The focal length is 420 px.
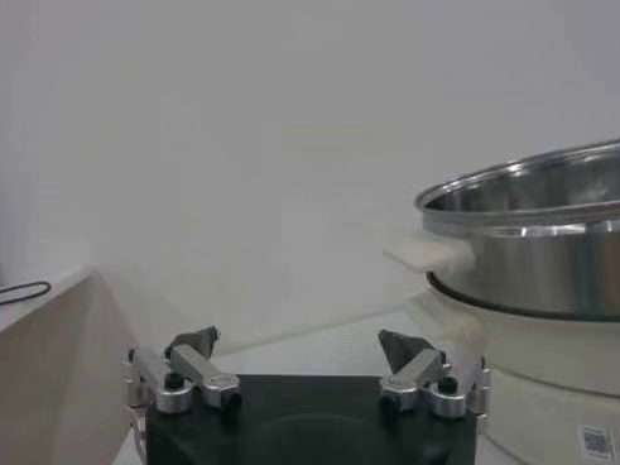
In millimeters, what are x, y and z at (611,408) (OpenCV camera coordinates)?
(202, 118, 290)

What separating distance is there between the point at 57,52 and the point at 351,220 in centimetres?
53.4

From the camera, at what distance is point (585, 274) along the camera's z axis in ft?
0.887

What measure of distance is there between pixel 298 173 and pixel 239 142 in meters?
0.107

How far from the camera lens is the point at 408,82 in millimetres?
648

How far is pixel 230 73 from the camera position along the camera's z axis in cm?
63.7

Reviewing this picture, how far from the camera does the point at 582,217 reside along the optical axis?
0.870 ft

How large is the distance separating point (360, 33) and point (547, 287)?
491 millimetres

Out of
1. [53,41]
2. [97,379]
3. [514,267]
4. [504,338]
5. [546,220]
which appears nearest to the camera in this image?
[546,220]

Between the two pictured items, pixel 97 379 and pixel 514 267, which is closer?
pixel 514 267

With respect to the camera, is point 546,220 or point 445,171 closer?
point 546,220

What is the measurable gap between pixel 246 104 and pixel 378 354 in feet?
1.380

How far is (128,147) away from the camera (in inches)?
25.57

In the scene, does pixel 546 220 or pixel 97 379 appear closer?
pixel 546 220

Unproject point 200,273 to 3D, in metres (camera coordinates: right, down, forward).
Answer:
(-0.185, 0.069, 0.686)

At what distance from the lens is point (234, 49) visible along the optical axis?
0.631 metres

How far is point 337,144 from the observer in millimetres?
661

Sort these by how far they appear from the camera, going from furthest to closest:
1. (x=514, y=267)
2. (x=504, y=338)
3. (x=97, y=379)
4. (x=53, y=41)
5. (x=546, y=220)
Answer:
1. (x=97, y=379)
2. (x=53, y=41)
3. (x=504, y=338)
4. (x=514, y=267)
5. (x=546, y=220)

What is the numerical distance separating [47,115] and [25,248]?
0.736 feet

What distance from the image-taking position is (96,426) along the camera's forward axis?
0.723 metres

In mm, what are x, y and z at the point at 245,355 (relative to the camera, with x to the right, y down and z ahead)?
(-105, 199, 666)

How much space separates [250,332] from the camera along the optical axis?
0.703 metres

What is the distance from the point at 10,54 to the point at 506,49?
765 millimetres
